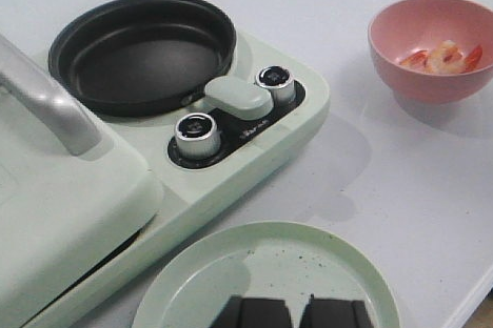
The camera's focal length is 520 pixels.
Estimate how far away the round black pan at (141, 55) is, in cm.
45.0
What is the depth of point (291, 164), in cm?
47.7
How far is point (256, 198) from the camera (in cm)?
45.2
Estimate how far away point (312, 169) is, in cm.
47.2
